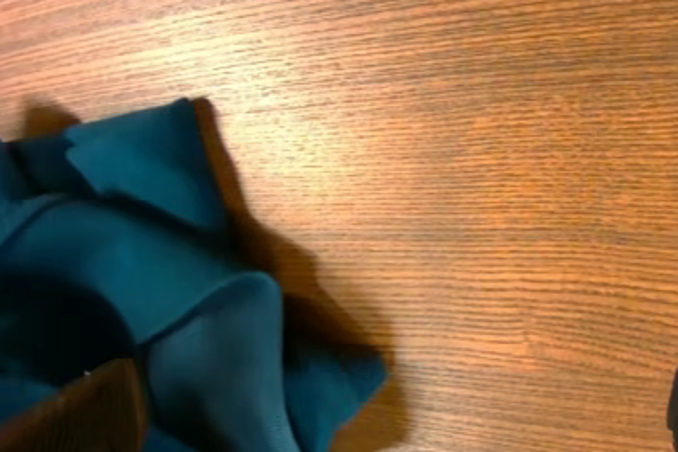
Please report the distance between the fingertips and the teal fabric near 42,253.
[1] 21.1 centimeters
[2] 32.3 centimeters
[1]
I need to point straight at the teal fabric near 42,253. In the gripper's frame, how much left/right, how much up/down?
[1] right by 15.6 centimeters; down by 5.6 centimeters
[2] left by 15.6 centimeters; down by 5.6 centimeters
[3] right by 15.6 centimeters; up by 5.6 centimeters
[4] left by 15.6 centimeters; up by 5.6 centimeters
[2]
